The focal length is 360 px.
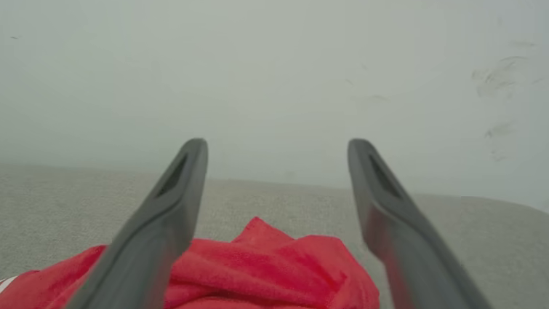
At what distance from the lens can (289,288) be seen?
278mm

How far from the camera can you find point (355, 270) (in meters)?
0.30

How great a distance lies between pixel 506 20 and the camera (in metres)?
0.52

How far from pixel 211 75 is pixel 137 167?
0.26 meters

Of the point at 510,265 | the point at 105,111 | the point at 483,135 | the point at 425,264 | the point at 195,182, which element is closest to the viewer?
the point at 425,264

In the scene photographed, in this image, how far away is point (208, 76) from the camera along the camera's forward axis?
2.022ft

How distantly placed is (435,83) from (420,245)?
1.878ft

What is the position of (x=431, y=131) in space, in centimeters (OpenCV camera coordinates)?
(27.3, -4.1, 61.5)

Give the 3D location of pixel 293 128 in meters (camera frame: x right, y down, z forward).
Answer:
(0.034, -0.048, 0.642)

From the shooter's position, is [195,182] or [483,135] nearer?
[195,182]

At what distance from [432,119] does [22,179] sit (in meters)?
0.64

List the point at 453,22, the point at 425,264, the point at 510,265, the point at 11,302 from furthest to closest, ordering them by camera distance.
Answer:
the point at 453,22 → the point at 510,265 → the point at 11,302 → the point at 425,264

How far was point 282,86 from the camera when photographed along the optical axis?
0.61 m

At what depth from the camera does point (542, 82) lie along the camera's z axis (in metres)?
0.56

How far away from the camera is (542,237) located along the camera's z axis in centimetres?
39.0

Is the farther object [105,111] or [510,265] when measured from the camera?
[105,111]

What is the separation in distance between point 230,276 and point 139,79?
1.573ft

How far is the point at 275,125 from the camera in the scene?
0.64 m

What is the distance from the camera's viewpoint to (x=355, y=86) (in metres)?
0.59

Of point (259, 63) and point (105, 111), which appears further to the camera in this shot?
point (105, 111)

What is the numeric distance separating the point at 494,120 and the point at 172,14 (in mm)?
572

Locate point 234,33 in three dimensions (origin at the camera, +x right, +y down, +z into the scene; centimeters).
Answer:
(-6.7, -20.3, 57.9)

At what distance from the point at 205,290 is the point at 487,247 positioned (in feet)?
0.95
